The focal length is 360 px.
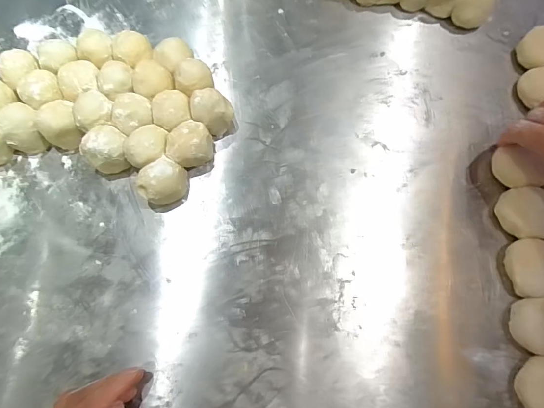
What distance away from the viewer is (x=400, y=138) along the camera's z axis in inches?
16.77

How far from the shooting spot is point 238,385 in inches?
13.07

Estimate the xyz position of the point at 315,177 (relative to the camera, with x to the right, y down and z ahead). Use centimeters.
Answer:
(4.7, -2.9, 40.3)

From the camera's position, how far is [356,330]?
1.187ft

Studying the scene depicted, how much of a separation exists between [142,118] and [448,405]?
0.41m

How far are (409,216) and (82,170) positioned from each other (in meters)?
0.36

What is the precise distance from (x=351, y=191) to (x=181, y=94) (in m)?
0.21

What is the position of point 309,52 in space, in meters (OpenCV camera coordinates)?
(0.045, -0.186, 0.447)

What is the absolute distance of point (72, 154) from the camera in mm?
393

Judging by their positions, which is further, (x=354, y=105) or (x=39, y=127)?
(x=354, y=105)

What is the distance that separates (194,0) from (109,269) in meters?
0.35

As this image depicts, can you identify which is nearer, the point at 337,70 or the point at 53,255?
the point at 53,255

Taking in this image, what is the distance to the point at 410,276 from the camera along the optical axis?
15.08 inches

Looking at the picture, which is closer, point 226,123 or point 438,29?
point 226,123

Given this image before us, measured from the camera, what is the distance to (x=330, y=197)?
0.40 metres

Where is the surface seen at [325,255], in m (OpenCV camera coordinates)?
(0.055, 0.053, 0.378)

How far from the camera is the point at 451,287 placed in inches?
15.18

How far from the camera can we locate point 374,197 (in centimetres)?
40.3

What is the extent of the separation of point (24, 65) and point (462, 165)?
1.607 feet

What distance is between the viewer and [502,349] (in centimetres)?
37.0

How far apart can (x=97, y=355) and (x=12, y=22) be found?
40.6 cm
